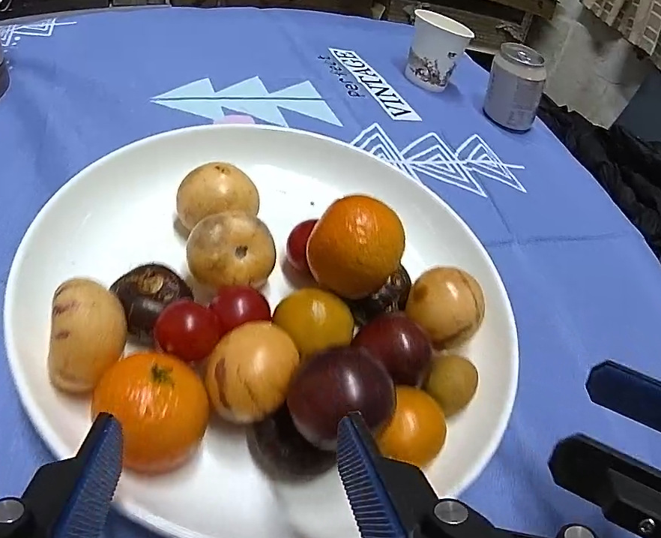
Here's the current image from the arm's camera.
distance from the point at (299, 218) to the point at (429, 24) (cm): 32.5
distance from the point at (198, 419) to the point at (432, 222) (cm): 19.4
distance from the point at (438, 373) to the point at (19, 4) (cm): 143.6
